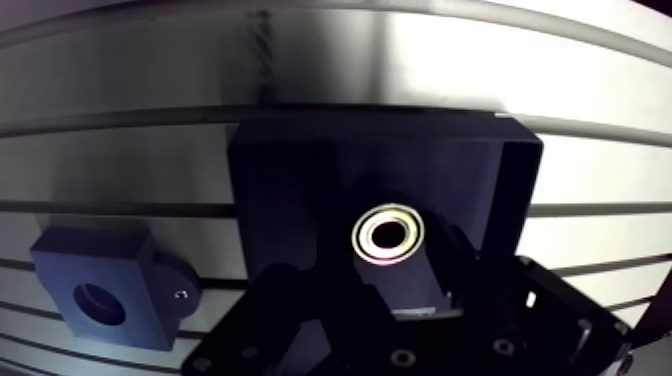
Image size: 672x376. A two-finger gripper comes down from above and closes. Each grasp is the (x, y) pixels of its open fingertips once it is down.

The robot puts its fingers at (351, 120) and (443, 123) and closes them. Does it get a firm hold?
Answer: No

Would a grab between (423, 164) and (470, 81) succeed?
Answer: Yes

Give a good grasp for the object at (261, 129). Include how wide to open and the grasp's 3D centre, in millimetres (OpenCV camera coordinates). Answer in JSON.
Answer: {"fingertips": [[401, 160], [442, 87]], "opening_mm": 36, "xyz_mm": [42, -28, 155]}

